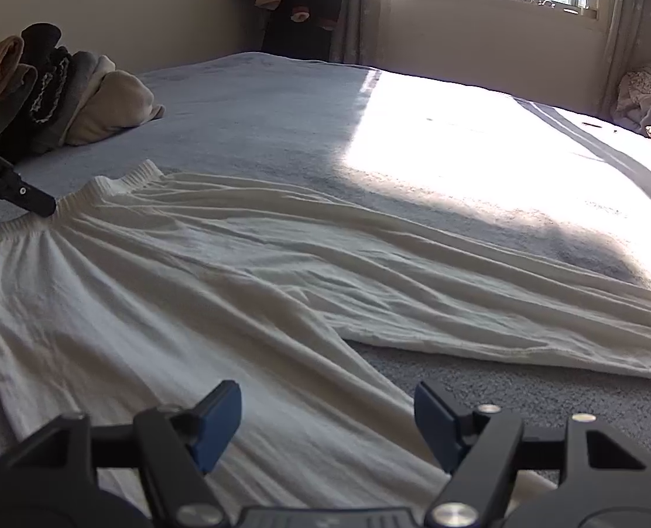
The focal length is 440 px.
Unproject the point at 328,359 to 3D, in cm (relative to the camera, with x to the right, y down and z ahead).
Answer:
(0.2, 4.6, 20.9)

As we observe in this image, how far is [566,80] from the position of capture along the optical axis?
6.570 feet

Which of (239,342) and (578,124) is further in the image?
(578,124)

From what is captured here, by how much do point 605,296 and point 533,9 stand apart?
2406 millimetres

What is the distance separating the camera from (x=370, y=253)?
0.32 meters

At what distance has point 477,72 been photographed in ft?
7.30

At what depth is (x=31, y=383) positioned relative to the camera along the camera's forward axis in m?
0.18

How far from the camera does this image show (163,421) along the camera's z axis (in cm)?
8.3

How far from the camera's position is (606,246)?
363 mm

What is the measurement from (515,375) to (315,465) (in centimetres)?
12.1

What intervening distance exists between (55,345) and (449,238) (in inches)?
11.31

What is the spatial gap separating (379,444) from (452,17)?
8.486 feet

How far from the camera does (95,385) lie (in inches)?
7.39

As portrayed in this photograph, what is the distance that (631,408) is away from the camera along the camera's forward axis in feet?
0.62

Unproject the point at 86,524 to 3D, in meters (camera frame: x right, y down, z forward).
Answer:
(-0.034, 0.037, 0.047)

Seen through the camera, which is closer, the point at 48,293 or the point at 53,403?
the point at 53,403

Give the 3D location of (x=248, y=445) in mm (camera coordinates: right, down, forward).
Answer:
(-32, 74, 166)

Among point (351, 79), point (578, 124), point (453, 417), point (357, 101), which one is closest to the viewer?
point (453, 417)

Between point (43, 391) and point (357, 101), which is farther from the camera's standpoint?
point (357, 101)

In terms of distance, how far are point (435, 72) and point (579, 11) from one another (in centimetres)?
96.3

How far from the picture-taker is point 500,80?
2.18 meters

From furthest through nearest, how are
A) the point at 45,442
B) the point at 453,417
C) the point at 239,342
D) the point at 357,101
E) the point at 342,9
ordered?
the point at 342,9, the point at 357,101, the point at 239,342, the point at 453,417, the point at 45,442

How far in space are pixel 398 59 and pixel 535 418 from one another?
8.441ft
